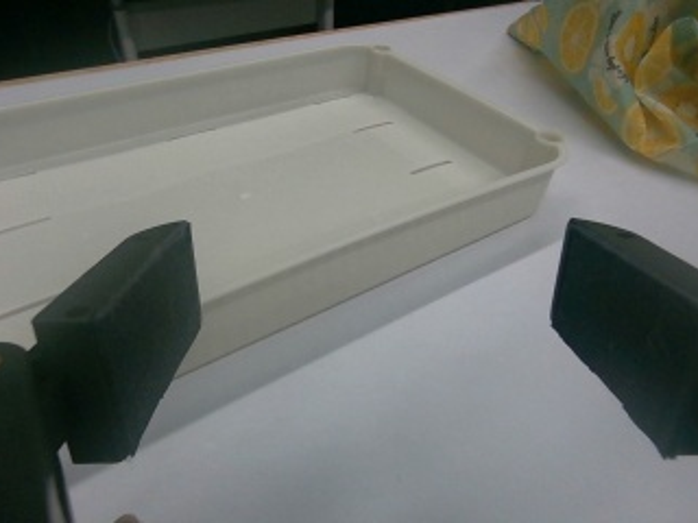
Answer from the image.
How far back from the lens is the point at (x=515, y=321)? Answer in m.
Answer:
0.218 m
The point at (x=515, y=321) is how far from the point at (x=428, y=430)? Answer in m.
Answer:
0.073 m
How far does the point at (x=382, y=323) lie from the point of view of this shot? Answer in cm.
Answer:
21.3 cm
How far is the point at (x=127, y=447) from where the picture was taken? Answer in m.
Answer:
0.076 m
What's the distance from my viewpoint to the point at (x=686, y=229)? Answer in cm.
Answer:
27.7 cm
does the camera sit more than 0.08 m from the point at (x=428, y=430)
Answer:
Yes
